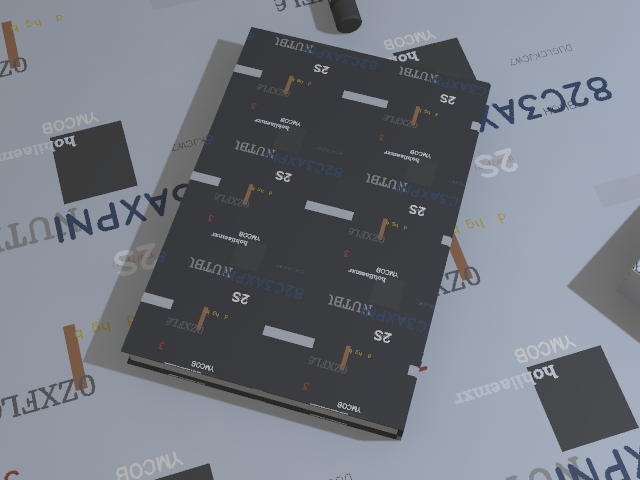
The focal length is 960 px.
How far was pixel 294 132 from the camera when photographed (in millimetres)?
492

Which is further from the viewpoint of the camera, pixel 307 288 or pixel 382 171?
pixel 382 171

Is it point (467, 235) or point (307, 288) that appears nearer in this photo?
point (307, 288)

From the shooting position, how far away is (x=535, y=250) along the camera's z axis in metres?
0.48

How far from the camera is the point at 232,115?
1.627ft

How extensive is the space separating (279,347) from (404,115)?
0.14m

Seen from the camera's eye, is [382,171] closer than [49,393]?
No

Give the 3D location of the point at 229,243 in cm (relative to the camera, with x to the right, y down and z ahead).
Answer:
(-4.4, 0.2, 46.3)

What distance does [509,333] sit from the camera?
462 mm

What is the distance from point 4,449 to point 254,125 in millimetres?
198

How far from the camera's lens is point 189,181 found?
1.568 feet

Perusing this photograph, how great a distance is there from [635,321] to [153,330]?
9.10 inches

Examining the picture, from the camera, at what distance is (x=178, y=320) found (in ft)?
1.46

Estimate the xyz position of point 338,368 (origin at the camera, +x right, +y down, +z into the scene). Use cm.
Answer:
(0.8, 5.8, 43.5)

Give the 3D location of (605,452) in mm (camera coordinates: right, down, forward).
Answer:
(130, 97, 436)

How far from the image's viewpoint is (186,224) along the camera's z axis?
0.47 meters

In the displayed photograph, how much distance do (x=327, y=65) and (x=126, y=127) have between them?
0.369 ft

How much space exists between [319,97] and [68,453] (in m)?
0.22

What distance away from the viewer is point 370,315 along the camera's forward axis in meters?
0.45

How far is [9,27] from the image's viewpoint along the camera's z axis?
1.778ft

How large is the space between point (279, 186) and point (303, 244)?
3.4 centimetres
